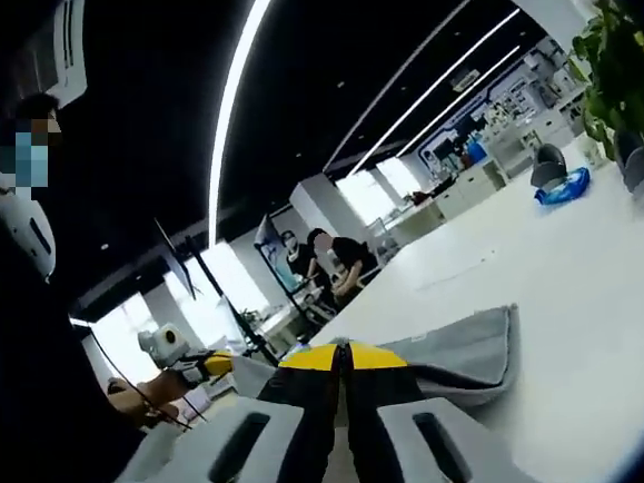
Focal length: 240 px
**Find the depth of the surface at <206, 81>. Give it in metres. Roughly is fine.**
Roughly 1.71 m.

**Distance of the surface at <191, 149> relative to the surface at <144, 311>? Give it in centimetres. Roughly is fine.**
It's about 333 cm.

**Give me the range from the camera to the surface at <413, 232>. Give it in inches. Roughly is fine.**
Approximately 127 in.

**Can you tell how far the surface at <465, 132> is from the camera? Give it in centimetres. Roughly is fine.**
It's 458 cm away.

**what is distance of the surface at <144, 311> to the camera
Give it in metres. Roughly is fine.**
Somewhere near 3.52 m.

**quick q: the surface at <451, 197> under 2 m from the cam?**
no

